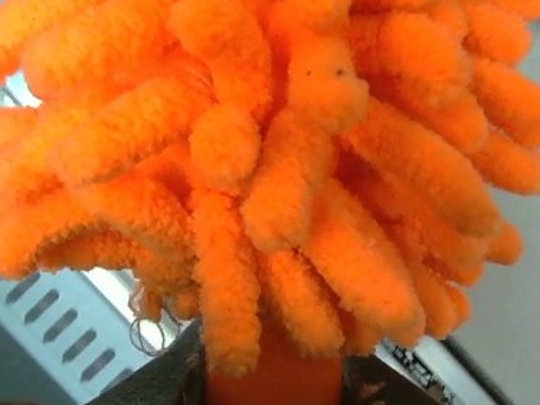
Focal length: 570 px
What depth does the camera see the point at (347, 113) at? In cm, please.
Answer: About 7.5 centimetres
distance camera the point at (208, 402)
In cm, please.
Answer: About 9.3 centimetres
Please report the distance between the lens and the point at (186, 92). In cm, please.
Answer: About 7.6 centimetres
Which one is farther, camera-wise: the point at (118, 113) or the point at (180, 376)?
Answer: The point at (180, 376)
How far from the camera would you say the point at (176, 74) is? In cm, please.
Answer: About 7.7 centimetres
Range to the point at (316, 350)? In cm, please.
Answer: About 7.9 centimetres
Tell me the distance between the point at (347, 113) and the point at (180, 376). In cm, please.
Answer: About 5.1 centimetres
